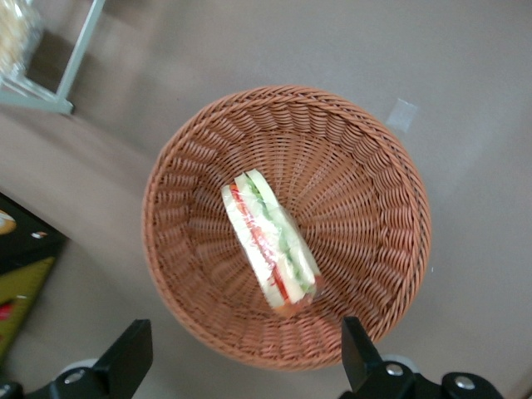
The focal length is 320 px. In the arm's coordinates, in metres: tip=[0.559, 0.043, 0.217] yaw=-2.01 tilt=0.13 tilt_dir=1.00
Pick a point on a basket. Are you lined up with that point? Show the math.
Basket: at (192, 192)
Where the gripper would land: (271, 242)
Error right in the picture ≈ -0.102 m
Error up in the picture ≈ 0.035 m
Picture right, in the arm's axes = (cos(yaw), sin(yaw)) = (cos(-2.01), sin(-2.01)) = (-0.425, -0.905)
Picture up, in the arm's axes = (-sin(yaw), cos(yaw)) = (0.905, -0.425)
Move = error right × picture right + error up × picture up = -0.102 × (-0.425, -0.905) + 0.035 × (0.905, -0.425) = (0.075, 0.077) m
Goal = tip + move = (0.559, 0.043) + (0.075, 0.077) = (0.634, 0.120) m
Length of the move = √(0.075² + 0.077²) = 0.107 m
Lined up (within 0.02 m)? 0.107 ≥ 0.02, so no
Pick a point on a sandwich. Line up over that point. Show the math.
Sandwich: at (269, 248)
Where the gripper would land: (271, 242)
Error right in the picture ≈ -0.001 m
Error up in the picture ≈ -0.006 m
Picture right, in the arm's axes = (cos(yaw), sin(yaw)) = (cos(-2.01), sin(-2.01)) = (-0.425, -0.905)
Picture up, in the arm's axes = (-sin(yaw), cos(yaw)) = (0.905, -0.425)
Move = error right × picture right + error up × picture up = -0.001 × (-0.425, -0.905) + (-0.006) × (0.905, -0.425) = (-0.005, 0.003) m
Goal = tip + move = (0.559, 0.043) + (-0.005, 0.003) = (0.554, 0.046) m
Length of the move = √((-0.005)² + 0.003²) = 0.006 m
Already lined up (within 0.02 m)? 0.006 < 0.02, so yes
